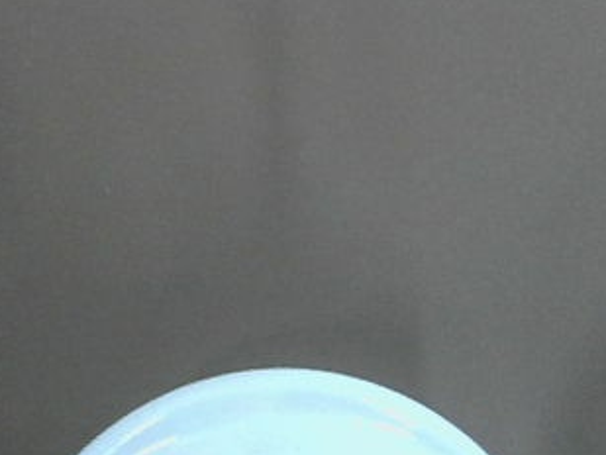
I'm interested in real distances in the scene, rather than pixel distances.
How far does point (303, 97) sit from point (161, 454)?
2.93 inches

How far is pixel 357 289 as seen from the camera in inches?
7.29

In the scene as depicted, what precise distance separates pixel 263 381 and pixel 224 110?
0.177 feet

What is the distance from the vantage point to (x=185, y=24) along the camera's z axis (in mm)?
183

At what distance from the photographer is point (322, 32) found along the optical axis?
18.4 cm

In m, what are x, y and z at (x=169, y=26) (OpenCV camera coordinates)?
(-0.027, -0.041, 0.182)

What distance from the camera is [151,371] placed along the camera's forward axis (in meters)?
0.183

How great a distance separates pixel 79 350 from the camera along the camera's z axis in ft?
0.599

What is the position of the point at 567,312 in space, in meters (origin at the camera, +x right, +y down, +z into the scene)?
(0.053, 0.017, 0.187)

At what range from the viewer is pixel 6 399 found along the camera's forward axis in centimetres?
18.2

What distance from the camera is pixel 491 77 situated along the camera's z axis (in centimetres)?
18.6

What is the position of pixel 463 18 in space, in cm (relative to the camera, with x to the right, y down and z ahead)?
(3.3, -4.3, 18.5)

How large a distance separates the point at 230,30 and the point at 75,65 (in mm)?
32

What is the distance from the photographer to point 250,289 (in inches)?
7.25

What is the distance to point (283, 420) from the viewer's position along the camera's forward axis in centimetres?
17.5

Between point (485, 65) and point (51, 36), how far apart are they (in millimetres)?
88

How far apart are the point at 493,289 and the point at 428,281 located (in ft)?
0.043

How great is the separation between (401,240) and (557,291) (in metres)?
0.033
